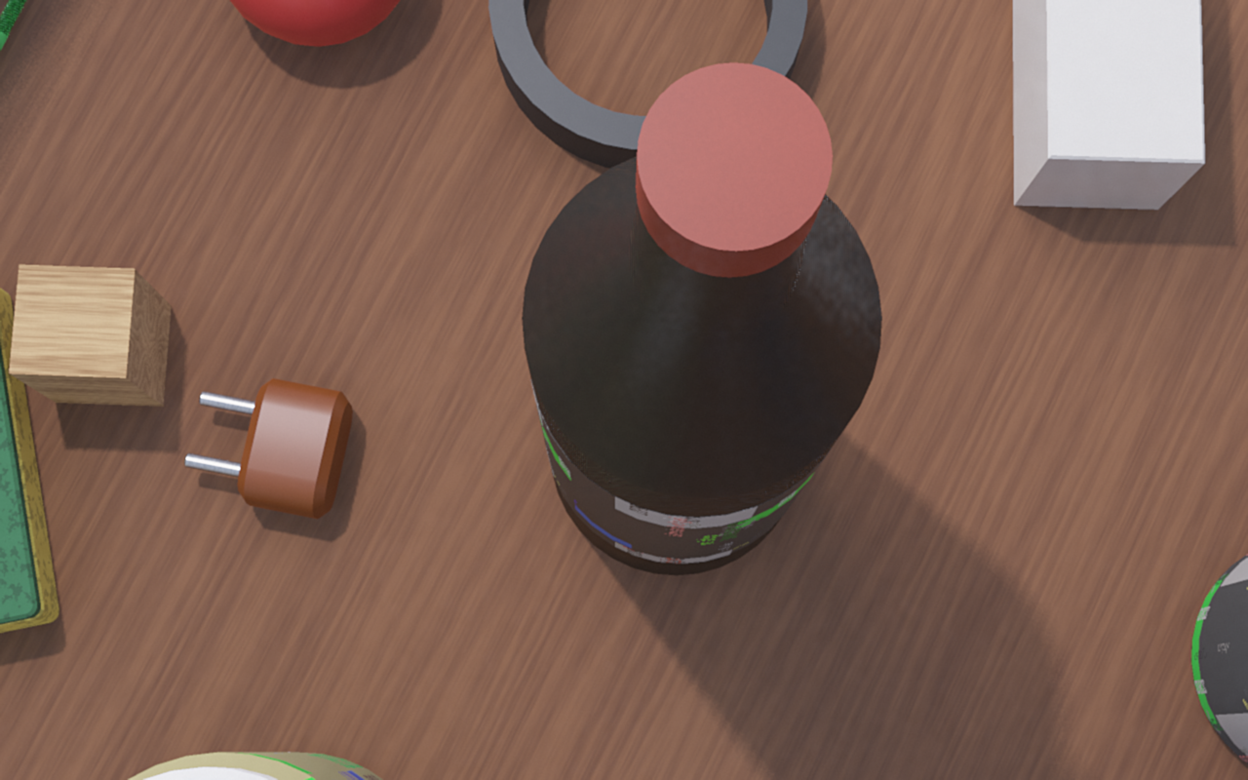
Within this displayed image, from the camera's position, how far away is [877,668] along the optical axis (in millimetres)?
588

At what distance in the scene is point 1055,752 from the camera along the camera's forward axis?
1.914 feet

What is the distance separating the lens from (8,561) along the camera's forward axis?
56.6cm

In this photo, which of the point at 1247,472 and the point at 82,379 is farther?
the point at 1247,472

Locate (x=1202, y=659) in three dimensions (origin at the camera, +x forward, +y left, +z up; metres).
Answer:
(0.573, -0.168, -0.078)

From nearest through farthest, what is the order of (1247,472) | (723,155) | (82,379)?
(723,155)
(82,379)
(1247,472)

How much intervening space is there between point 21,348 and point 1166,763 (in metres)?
0.353

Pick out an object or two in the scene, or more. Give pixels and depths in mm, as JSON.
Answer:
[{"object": "block", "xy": [90, 335], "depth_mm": 557}, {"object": "plug", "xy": [286, 447], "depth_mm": 573}]

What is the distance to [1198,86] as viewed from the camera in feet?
1.862

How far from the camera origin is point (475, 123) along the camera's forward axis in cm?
61.7

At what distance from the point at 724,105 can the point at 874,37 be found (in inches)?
13.07

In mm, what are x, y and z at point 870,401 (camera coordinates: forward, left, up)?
(602, -75, -3)

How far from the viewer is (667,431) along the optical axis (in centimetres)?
39.0

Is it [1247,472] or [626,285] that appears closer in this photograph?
[626,285]

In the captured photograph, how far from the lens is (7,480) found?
1.872 ft

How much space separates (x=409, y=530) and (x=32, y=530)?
4.30 inches

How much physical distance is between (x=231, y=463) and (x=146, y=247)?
3.06 inches

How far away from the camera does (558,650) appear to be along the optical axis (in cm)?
58.8
